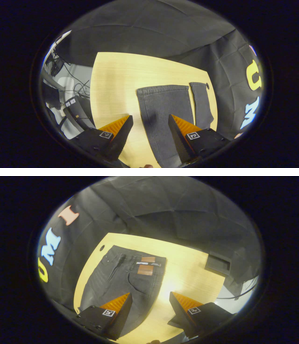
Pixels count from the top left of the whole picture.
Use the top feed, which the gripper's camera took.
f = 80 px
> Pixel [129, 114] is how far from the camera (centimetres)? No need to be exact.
Close to 17cm.
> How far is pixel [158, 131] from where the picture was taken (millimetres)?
Maybe 178mm.
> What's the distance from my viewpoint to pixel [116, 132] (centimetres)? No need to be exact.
The depth is 7cm.
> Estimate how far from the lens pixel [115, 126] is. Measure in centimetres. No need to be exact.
Close to 9cm.
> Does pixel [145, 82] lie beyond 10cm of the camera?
yes
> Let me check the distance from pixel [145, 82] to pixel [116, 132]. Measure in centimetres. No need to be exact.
They're about 18cm apart.
